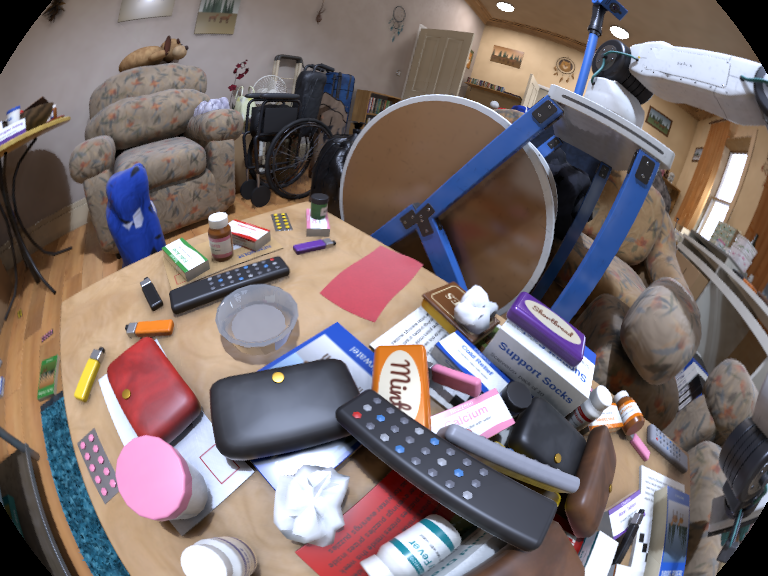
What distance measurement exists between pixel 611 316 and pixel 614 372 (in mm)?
192

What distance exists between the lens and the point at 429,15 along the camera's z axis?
218.6 cm

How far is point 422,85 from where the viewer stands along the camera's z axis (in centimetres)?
274.4

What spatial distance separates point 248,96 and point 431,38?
9.284ft

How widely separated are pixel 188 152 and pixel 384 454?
140.8cm

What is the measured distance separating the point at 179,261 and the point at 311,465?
1.226 feet

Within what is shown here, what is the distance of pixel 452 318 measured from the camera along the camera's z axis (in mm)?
367

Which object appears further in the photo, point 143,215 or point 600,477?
point 143,215

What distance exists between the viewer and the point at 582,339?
0.276 m

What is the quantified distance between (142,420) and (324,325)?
0.260 m

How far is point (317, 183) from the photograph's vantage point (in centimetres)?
131.2

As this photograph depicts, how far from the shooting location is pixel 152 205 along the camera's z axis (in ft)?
2.470

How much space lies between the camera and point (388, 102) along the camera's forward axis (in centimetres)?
258.5

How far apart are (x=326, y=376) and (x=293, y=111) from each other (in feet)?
5.179

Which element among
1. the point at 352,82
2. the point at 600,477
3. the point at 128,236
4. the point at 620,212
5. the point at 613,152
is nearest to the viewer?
the point at 600,477

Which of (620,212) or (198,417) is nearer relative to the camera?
(198,417)

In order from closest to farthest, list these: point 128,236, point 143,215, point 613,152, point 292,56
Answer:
1. point 613,152
2. point 128,236
3. point 143,215
4. point 292,56

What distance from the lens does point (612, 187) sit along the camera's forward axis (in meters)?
0.898

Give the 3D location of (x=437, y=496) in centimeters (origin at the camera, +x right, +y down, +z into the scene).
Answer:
(3.7, 14.5, 14.1)

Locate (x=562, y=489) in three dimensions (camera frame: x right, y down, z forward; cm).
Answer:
(16.6, 18.8, 15.5)

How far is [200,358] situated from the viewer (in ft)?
0.861

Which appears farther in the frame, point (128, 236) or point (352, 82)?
point (352, 82)

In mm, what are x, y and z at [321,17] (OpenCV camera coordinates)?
(-567, -2455, 1449)
